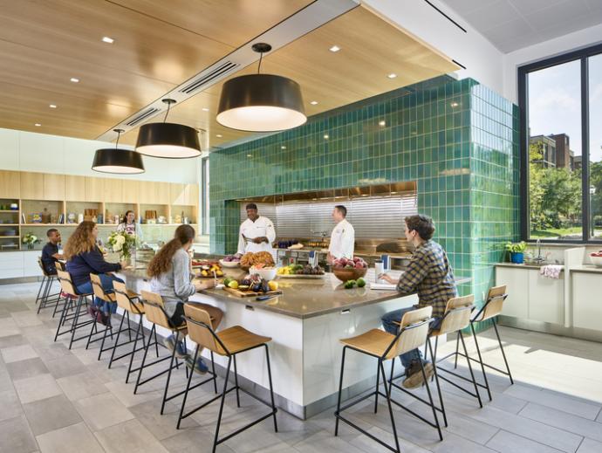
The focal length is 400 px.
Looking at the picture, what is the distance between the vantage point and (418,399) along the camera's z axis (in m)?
2.65

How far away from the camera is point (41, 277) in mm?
9188

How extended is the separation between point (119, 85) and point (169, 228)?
284 inches

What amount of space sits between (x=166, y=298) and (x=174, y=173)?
8.89 metres

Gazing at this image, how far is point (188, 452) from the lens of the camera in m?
2.23

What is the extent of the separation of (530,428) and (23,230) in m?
10.4

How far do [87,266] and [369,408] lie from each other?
3.50m

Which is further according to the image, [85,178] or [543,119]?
[85,178]

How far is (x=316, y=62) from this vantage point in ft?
12.2

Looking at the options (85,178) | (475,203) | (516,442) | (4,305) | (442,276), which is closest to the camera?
(516,442)

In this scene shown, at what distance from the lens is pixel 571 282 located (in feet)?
14.7

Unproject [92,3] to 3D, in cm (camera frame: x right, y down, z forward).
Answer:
(-147, -157, 278)

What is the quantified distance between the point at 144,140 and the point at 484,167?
152 inches

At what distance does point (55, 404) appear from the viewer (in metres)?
2.85

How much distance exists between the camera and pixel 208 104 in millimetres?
5027

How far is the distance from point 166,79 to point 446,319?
3.58m

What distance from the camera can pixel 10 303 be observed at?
658 cm

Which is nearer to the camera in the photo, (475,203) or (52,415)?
(52,415)

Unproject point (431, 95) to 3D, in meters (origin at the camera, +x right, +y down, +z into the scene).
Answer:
(1.60, -1.60, 4.85)

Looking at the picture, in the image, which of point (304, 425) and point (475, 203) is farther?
point (475, 203)

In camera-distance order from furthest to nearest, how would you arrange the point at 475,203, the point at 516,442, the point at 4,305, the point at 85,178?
the point at 85,178 → the point at 4,305 → the point at 475,203 → the point at 516,442

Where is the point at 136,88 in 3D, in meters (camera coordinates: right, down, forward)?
(-1.83, -1.53, 4.40)

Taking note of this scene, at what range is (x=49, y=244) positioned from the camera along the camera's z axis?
632cm
